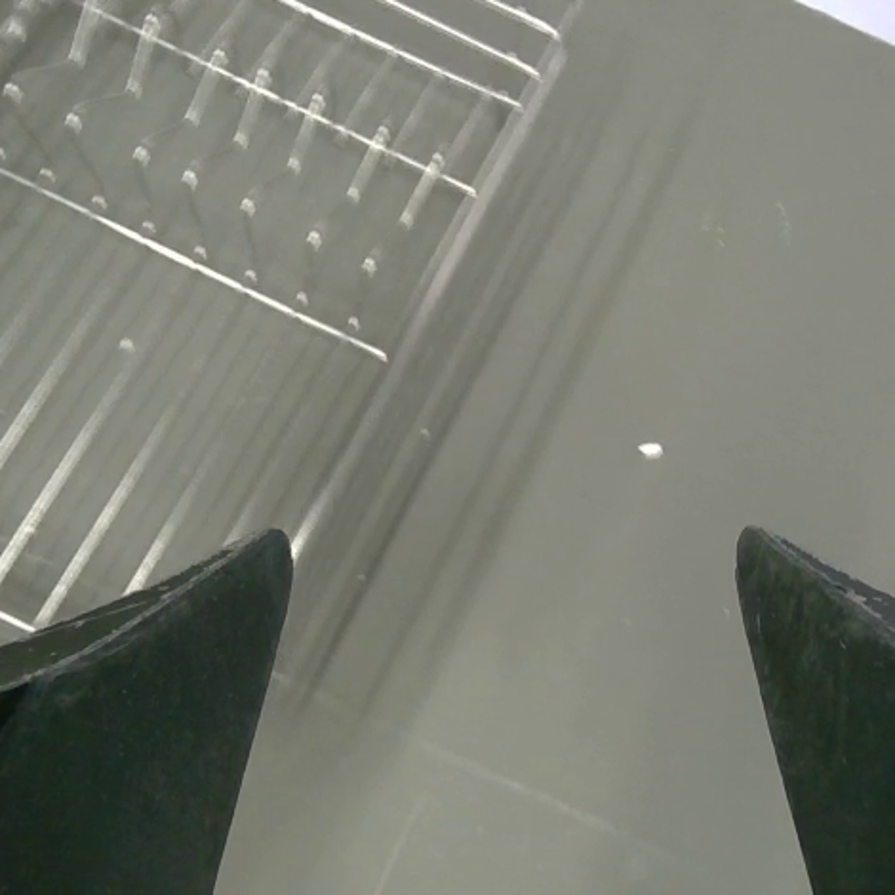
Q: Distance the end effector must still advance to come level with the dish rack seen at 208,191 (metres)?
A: 0.302 metres
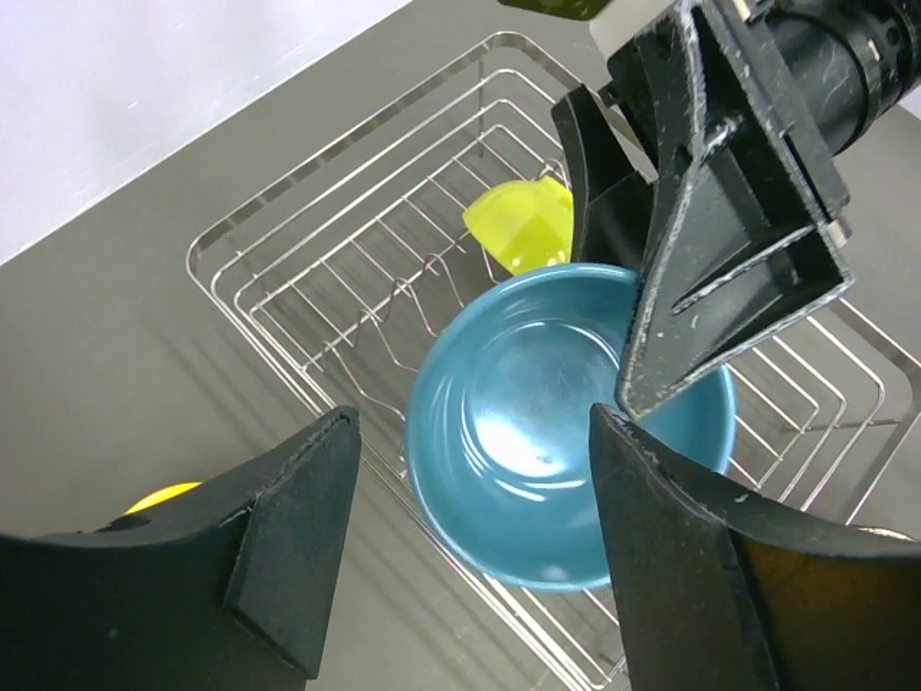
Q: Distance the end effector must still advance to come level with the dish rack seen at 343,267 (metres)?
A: 0.272 metres
